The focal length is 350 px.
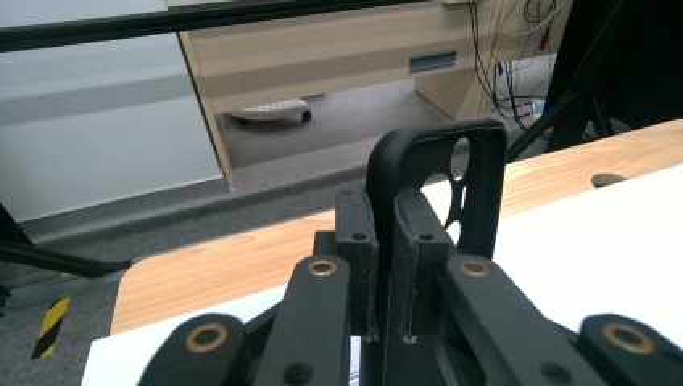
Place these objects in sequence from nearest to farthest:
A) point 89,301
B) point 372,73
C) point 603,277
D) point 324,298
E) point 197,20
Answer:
point 324,298 → point 603,277 → point 197,20 → point 89,301 → point 372,73

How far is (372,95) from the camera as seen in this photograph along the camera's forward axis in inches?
80.48

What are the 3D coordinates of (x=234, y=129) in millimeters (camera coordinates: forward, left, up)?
(1808, 560, 328)

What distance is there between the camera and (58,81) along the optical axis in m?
1.01

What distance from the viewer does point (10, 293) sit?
1093 mm

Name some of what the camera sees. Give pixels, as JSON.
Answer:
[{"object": "case", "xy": [438, 185]}]

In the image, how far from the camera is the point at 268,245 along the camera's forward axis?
1.185 feet

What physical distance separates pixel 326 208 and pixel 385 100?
0.94 meters

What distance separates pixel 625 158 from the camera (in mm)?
455

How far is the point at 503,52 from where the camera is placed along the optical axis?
1.47m

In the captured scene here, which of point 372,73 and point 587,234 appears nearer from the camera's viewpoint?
point 587,234

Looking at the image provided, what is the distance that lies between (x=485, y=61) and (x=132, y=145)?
1.41m

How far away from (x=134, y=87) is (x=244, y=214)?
548 mm

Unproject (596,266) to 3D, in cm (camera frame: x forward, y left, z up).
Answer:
(30.1, -22.1, -6.4)

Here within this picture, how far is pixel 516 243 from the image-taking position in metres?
0.33

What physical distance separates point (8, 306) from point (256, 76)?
105.6 centimetres

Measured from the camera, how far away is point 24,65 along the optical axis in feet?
3.15
